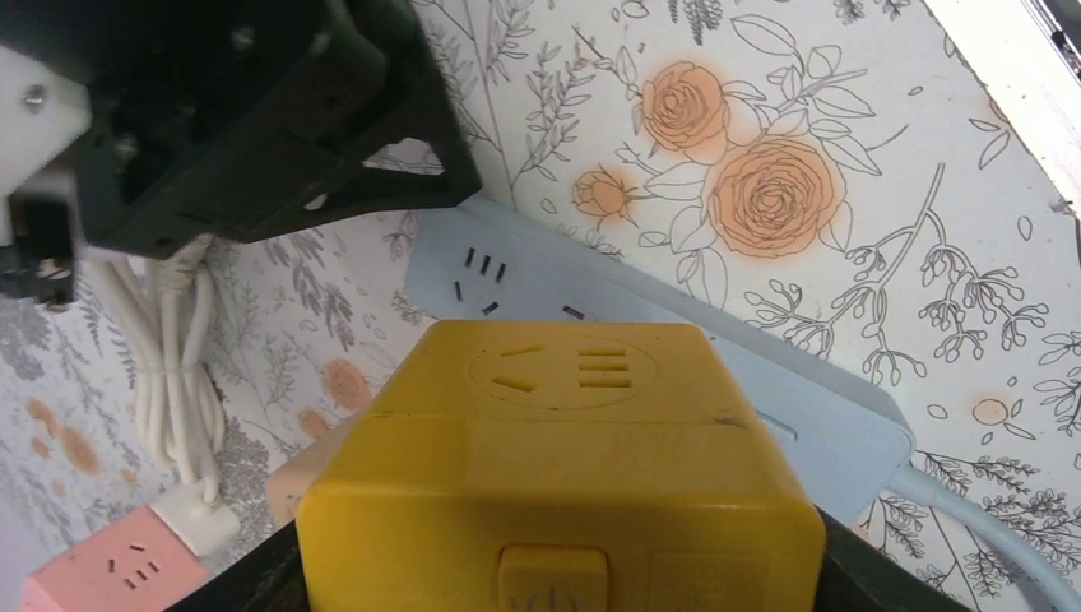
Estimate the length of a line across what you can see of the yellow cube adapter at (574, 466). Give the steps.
Real size ≈ 5.3 cm
Opposite edges: (328, 466), (787, 466)
Size in pixels = 787 − 328 = 459 px
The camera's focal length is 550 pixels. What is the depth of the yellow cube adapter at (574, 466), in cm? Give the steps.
Depth = focal length × real size ÷ size in pixels = 550 × 5.3 ÷ 459 = 6.4 cm
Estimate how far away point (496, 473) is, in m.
0.06
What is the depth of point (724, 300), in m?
0.19
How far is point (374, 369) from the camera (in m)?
0.27
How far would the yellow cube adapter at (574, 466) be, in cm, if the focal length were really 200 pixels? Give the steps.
Depth = focal length × real size ÷ size in pixels = 200 × 5.3 ÷ 459 = 2.3 cm
